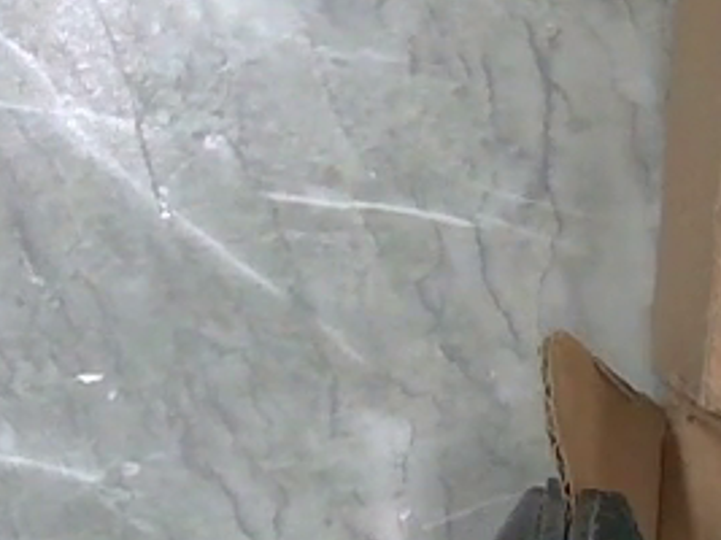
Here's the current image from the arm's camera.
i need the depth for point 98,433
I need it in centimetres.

19.2 centimetres

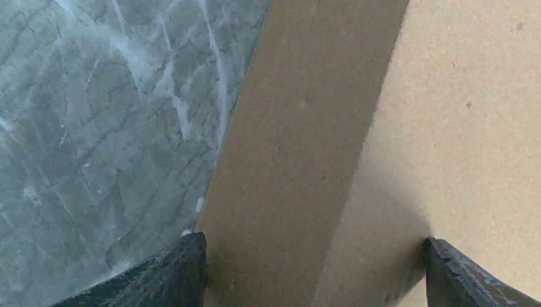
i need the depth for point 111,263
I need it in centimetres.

15.5 centimetres

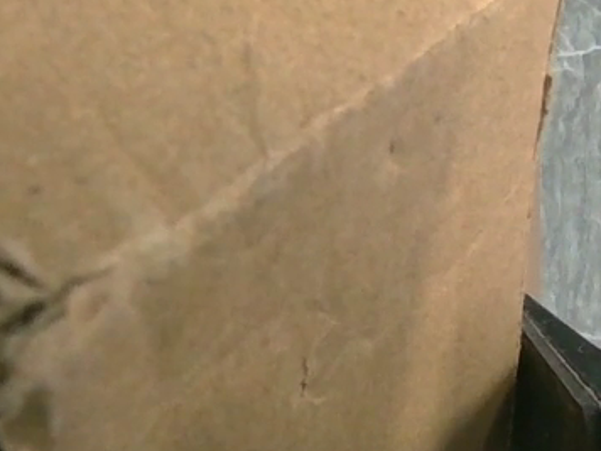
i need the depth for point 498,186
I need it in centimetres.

8.5 centimetres

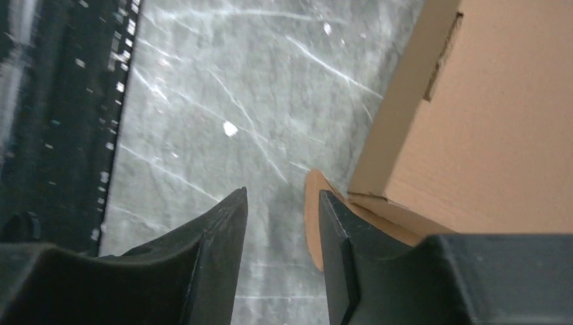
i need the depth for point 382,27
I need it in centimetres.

23.4 centimetres

